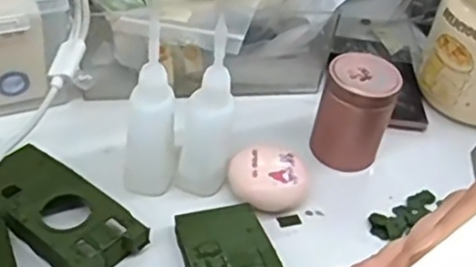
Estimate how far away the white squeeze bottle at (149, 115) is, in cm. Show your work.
Endpoints: (156, 13), (142, 195)
Physical span ≈ 10.3 cm
Span in the image = √((156 - 142)² + (195 - 13)²) = 183 px
Focal length ≈ 660 px
Depth = focal length × physical span / span in the image = 660 × 10.3 / 183 = 37.1 cm
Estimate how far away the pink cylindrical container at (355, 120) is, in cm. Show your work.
Endpoints: (373, 54), (331, 168)
Physical span ≈ 7.8 cm
Span in the image = √((373 - 331)² + (168 - 54)²) = 121 px
Depth = focal length × physical span / span in the image = 660 × 7.8 / 121 = 42.5 cm
